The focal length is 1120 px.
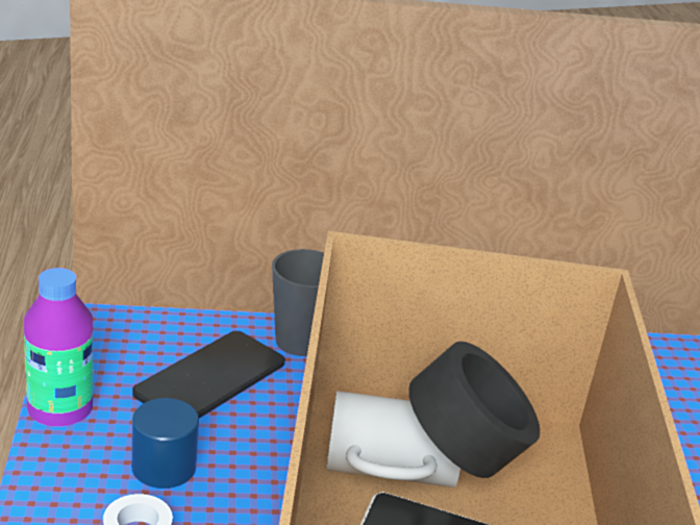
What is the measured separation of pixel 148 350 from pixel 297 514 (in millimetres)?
258

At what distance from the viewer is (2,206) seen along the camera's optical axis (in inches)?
102.71

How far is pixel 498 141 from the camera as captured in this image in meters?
1.349

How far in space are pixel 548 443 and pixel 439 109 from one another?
46.6cm

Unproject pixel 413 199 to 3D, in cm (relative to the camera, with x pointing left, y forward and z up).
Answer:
(-7.8, 138.0, 7.8)

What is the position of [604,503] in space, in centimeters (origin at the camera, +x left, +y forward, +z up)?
(-20.8, 91.6, -19.7)

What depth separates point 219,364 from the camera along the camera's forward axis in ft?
3.450

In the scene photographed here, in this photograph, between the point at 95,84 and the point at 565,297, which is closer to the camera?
the point at 565,297

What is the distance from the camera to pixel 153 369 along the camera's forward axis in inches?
41.18

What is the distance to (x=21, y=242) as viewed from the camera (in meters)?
2.482

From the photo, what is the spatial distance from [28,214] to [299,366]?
1685mm

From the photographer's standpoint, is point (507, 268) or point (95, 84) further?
point (95, 84)

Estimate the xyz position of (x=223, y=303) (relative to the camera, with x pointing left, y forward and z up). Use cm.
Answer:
(16.3, 143.5, -5.3)

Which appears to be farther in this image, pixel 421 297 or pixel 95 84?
pixel 95 84

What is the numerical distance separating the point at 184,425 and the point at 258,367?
166 mm

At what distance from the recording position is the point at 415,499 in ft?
3.052

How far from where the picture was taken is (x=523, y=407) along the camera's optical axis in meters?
0.920

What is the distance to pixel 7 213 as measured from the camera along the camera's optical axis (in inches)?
101.83

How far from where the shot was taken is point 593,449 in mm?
978

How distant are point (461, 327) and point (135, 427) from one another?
0.301 metres

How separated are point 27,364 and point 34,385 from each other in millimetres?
20
